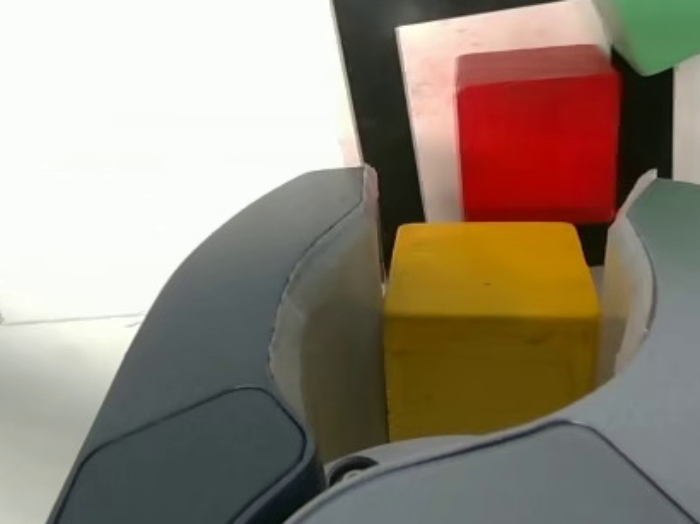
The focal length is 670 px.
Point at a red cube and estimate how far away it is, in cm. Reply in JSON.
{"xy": [538, 111], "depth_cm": 16.8}
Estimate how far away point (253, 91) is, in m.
0.213
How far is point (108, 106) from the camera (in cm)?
22.2
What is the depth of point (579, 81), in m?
0.163
